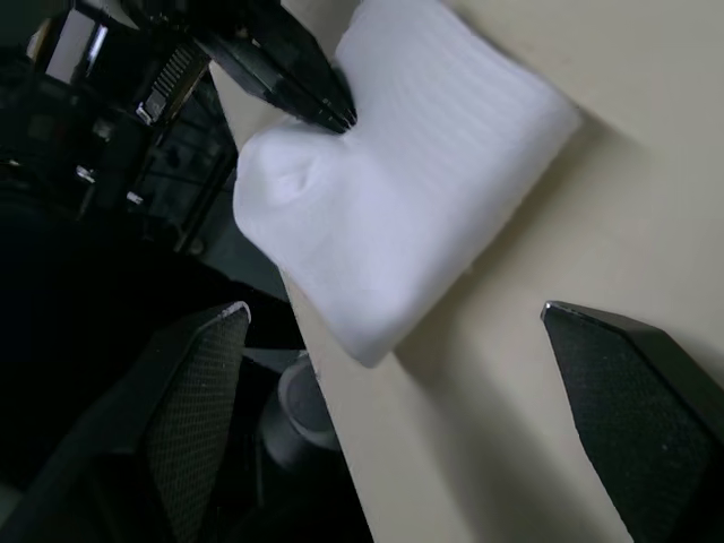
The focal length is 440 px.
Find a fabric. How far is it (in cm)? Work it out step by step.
Pixel: (376, 214)
Endpoints: (296, 282), (489, 45)
Size in the image = sqrt((489 - 296)**2 + (282 - 45)**2) = 306 px
Real size ~ 9.2 cm
Distance from the camera = focal length * real size / size in the image = 440 * 9.2 / 306 = 13.2 cm
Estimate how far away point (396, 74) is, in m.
0.147
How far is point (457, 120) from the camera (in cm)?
12.2
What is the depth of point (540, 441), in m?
0.098
